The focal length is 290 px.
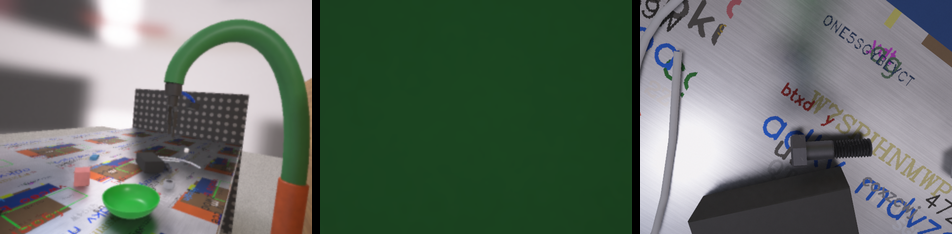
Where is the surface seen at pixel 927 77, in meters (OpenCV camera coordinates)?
(0.110, -0.033, 0.239)

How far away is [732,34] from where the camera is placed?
22.8 centimetres

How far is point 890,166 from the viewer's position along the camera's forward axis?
255 millimetres

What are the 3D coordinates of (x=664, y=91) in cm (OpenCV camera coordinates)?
(-11.0, -2.2, 23.7)

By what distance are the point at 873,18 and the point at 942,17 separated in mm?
55

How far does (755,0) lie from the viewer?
8.77 inches

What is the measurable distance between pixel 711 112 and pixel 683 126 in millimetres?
28

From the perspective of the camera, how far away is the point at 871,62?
0.23m

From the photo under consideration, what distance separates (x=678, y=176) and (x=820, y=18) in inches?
7.20

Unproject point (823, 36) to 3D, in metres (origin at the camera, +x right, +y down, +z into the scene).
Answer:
(0.022, -0.065, 0.230)

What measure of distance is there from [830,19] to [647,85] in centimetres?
15.9

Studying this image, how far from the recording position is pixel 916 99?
24.2 centimetres

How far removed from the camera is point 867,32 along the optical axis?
230 mm

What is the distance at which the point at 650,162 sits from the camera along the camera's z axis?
0.25m

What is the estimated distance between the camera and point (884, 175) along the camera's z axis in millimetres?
257

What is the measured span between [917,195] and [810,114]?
0.410 feet

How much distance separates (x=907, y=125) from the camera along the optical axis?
24.7 cm

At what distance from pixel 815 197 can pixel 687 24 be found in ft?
0.55
